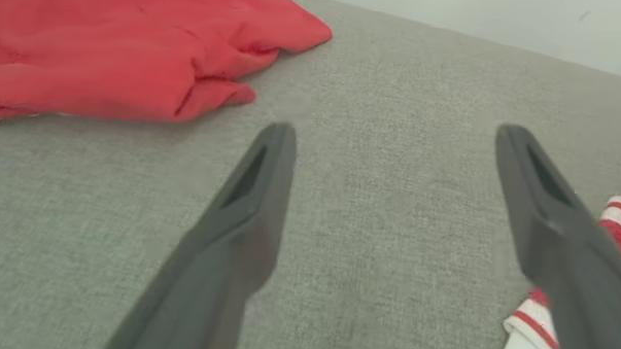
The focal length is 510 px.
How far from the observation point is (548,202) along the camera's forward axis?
0.081 metres

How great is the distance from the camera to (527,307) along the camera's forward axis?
0.699 feet

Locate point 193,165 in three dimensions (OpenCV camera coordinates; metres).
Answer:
(-0.056, -0.005, 0.255)

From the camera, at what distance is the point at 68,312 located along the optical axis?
0.204 metres

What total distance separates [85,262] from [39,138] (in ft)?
0.255

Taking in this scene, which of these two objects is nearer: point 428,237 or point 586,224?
point 586,224

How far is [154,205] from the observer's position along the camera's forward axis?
0.778 feet

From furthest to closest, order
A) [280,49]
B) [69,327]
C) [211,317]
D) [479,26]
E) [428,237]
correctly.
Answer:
[479,26]
[280,49]
[428,237]
[69,327]
[211,317]

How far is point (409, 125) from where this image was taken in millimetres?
299

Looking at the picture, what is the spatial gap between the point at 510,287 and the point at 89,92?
0.210m

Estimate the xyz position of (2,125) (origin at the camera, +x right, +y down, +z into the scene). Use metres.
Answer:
(-0.149, -0.025, 0.263)

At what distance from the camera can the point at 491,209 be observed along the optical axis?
255mm

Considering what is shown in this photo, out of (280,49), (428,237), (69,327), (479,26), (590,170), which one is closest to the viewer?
(69,327)

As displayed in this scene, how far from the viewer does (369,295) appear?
21.7cm

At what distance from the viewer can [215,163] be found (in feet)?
0.845

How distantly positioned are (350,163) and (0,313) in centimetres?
15.6

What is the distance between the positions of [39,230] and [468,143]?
21.7 cm

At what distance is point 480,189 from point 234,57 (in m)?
0.152

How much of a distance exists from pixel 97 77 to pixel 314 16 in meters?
0.178

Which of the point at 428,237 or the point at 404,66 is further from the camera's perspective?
the point at 404,66

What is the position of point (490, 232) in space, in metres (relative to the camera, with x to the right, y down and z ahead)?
(0.088, 0.028, 0.245)

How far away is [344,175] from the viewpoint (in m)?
0.260

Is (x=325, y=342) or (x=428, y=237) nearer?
(x=325, y=342)
